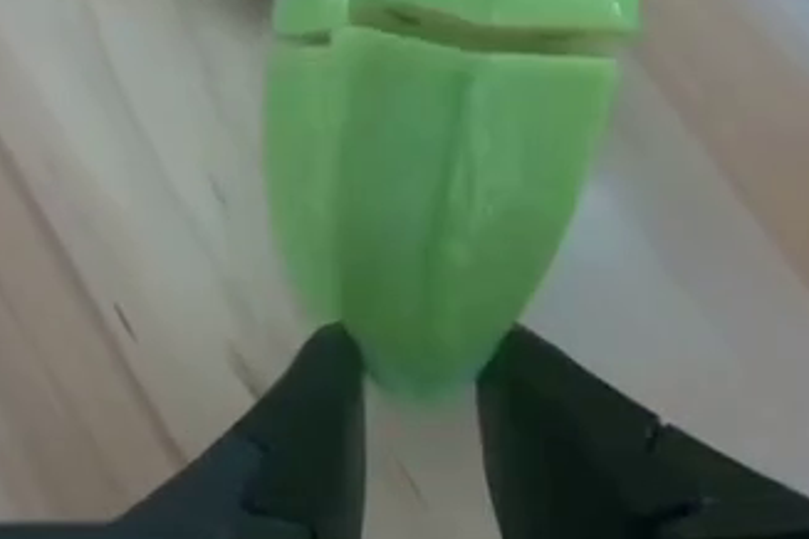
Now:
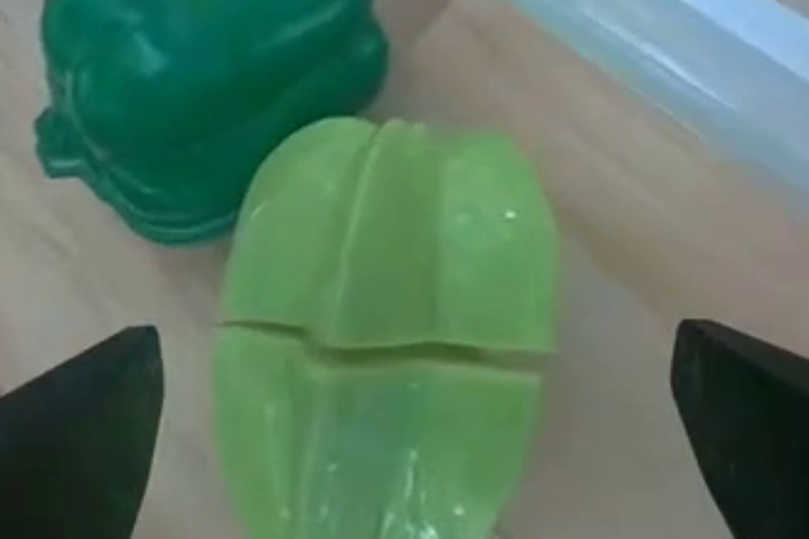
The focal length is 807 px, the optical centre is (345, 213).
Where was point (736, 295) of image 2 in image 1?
[747, 84]
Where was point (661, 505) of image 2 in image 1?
[628, 276]
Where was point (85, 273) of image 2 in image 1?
out of view
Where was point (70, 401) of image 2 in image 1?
on the gripper
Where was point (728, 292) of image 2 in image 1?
[740, 80]
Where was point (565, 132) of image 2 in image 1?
out of view
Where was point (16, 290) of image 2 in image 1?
out of view
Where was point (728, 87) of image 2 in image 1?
out of view
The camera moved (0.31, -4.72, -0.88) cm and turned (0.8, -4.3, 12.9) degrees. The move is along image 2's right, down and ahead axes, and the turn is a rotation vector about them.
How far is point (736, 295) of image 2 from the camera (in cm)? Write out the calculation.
Same point in image 1: (747, 84)
Lens distortion: small
With the camera's turn undone = (747, 84) rotated by (-0.8, 4.3, -12.9) degrees = (784, -6)
Shift in y = -6 - 295 = -301 px
Pixels from centre = -6 - 213 = -219 px
Depth = (focal length × move down - pixels from centre × move ahead) / shift = (807 × (-4.72) - (-219) × (-0.88)) / (-301) = (-3809.04 - 192.72) / (-301) = -4001.76 / (-301) = 13.3 cm
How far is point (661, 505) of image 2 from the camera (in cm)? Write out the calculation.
Same point in image 1: (628, 276)
Lens distortion: small
With the camera's turn undone = (628, 276) rotated by (-0.8, 4.3, -12.9) degrees = (706, 216)
Shift in y = 216 - 505 = -289 px
Pixels from centre = 216 - 213 = 3 px
Depth = (focal length × move down - pixels from centre × move ahead) / shift = (807 × (-4.72) - 3 × (-0.88)) / (-289) = (-3809.04 - (-2.64)) / (-289) = -3806.4 / (-289) = 13.2 cm
